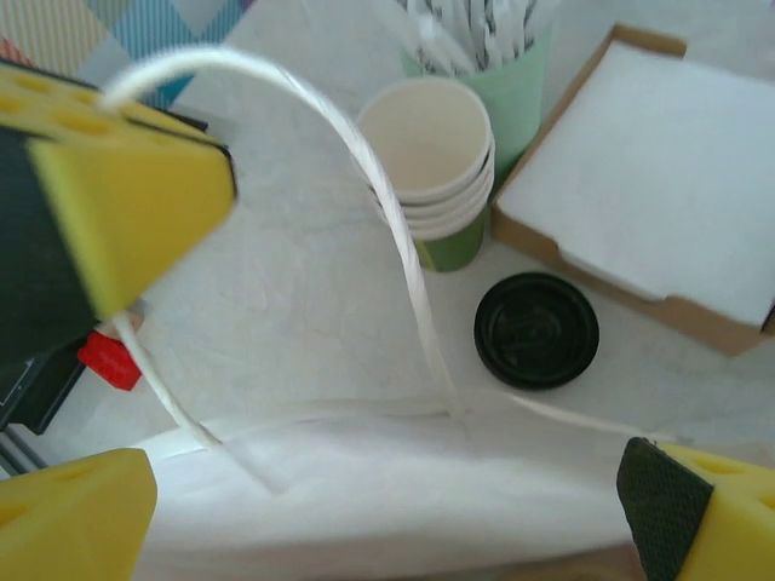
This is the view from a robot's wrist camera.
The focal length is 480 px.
Query: Robot, how far forward along the gripper's axis is the small red block at pixel x=109, y=360 from your fingertips, in inches? Just the number.
Result: 12.2
Query: Please report the left/right offset of the small red block at pixel x=109, y=360 from the gripper. In inches, please. Just the number. Count right as positive.
Result: -10.4
